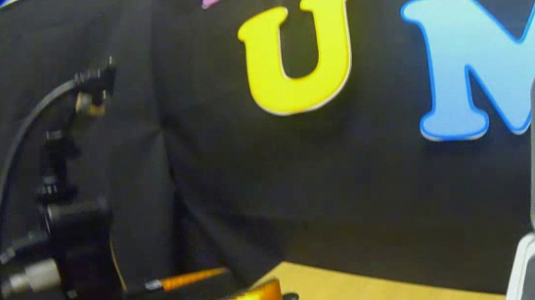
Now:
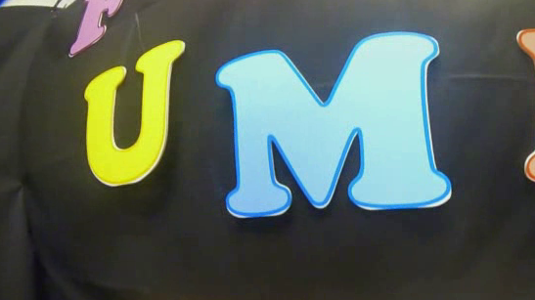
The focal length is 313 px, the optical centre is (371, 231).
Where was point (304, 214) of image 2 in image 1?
[500, 139]
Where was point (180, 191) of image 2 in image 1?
[359, 119]
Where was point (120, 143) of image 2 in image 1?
[292, 73]
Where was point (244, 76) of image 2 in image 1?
[432, 12]
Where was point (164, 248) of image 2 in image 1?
[340, 174]
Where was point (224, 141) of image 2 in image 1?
[417, 68]
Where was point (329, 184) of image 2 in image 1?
[527, 112]
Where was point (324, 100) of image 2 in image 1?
[517, 38]
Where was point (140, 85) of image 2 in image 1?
[310, 21]
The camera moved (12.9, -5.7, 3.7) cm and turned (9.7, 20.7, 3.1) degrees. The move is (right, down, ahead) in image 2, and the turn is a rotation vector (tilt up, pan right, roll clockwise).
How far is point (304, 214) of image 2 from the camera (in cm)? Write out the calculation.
Same point in image 1: (500, 139)
Lens distortion: too large to triangulate
Depth ≈ 47.6 cm
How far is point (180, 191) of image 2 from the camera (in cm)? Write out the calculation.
Same point in image 1: (359, 119)
Lens distortion: too large to triangulate
Depth ≈ 47.6 cm
